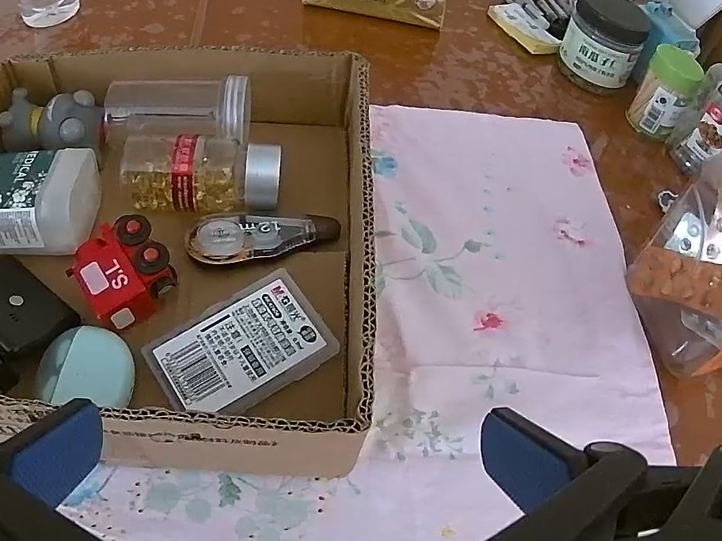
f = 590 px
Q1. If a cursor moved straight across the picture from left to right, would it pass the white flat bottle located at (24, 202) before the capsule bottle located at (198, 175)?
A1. yes

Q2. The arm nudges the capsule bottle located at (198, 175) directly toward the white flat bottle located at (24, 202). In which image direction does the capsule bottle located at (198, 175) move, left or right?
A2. left

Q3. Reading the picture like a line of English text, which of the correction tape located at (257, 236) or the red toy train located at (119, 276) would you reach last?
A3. the correction tape

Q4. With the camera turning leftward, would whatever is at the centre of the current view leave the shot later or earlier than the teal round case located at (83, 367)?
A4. earlier

